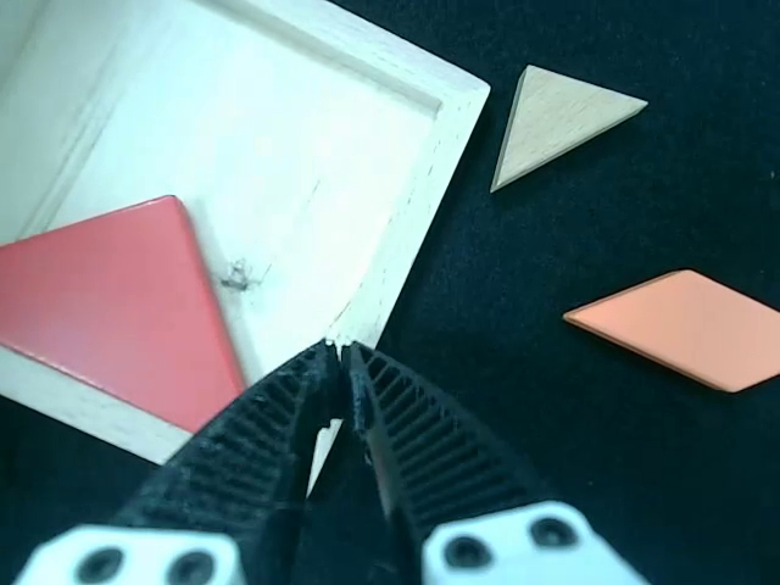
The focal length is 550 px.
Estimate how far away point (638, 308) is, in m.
0.149
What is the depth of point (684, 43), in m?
0.163
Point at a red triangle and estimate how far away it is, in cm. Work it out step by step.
Location: (111, 306)
Opposite edges: (78, 223), (136, 406)
Span in the image = sqrt((136 - 78)^2 + (406 - 223)^2) = 192 px
Actual span ≈ 5.0 cm
Depth = focal length * actual span / span in the image = 550 * 5.0 / 192 = 14.3 cm
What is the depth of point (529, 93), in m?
0.152
